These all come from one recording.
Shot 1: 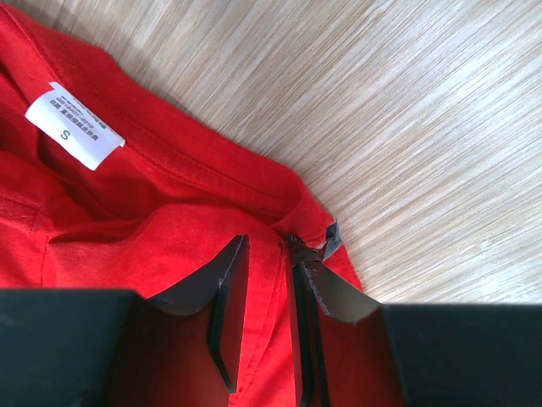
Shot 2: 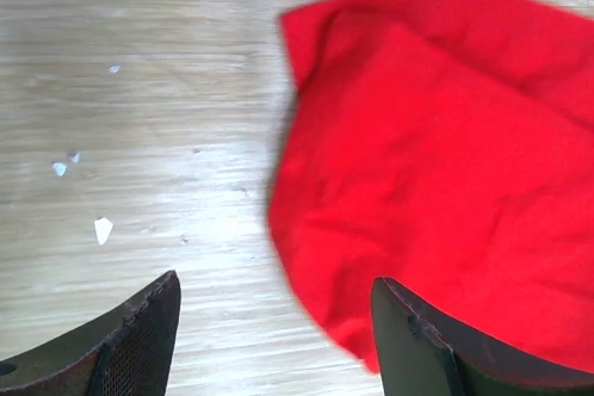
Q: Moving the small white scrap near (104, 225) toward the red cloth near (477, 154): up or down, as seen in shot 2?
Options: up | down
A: up
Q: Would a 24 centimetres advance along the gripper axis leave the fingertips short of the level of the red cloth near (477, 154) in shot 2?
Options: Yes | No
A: No
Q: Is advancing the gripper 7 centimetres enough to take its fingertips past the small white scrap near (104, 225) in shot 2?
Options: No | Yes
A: No
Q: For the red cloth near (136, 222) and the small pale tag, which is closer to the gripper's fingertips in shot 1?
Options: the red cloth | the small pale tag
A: the red cloth
